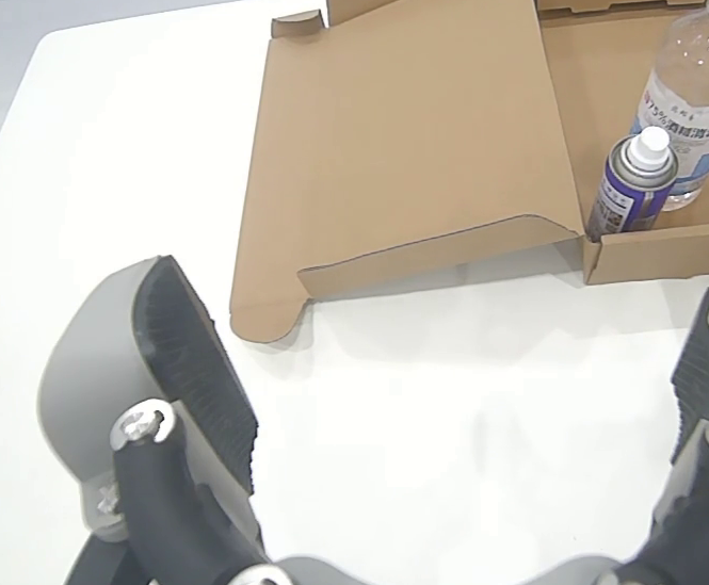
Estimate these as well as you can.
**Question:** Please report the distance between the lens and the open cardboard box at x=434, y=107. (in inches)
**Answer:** 16.1 inches.

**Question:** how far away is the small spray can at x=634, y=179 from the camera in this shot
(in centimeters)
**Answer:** 28.0 centimeters.

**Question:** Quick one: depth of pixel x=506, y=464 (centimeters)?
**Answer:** 32.7 centimeters.

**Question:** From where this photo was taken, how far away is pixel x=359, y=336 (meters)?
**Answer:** 0.389 meters.

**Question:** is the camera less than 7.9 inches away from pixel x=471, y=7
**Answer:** No.

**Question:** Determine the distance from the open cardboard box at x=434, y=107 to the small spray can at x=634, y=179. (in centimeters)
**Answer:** 18.5 centimeters.

